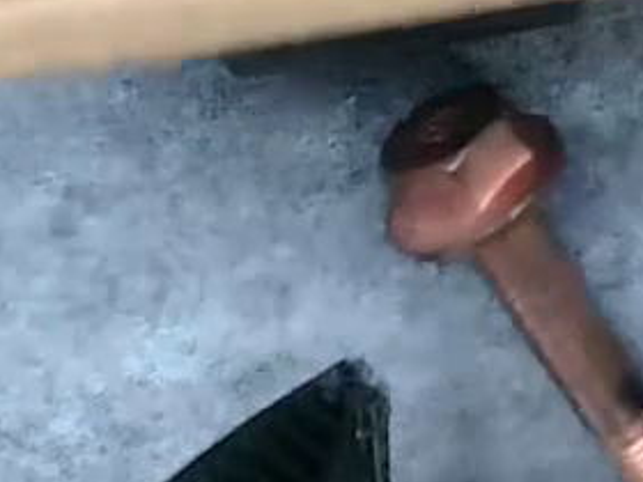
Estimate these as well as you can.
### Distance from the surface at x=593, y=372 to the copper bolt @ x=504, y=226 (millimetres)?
25 mm

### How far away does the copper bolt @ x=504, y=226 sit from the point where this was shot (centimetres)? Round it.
11 cm

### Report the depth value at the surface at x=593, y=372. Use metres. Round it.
0.12 m

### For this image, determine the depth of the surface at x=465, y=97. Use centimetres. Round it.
11 cm

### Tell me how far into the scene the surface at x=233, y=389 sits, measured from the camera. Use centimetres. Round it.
14 cm

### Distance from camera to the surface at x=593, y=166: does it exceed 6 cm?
yes

